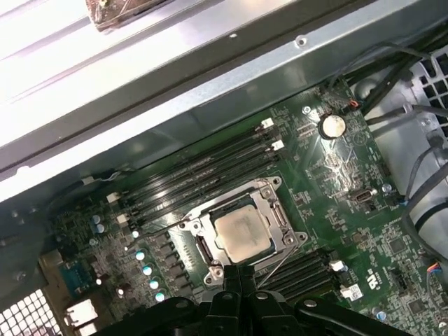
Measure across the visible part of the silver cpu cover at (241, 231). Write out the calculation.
Actual span ≈ 8.3 cm
Edges: (200, 251), (283, 212)
Span in the image = √((283 − 200)² + (251 − 212)²) = 92 px
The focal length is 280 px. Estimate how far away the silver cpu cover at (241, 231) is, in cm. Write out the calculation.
Depth = focal length × actual span / span in the image = 280 × 8.3 / 92 = 25.3 cm
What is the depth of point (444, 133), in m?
0.253
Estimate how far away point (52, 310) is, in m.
0.220
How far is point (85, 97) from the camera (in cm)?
28.1
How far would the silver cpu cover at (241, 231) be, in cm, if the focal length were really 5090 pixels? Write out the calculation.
Depth = focal length × actual span / span in the image = 5090 × 8.3 / 92 = 459.2 cm
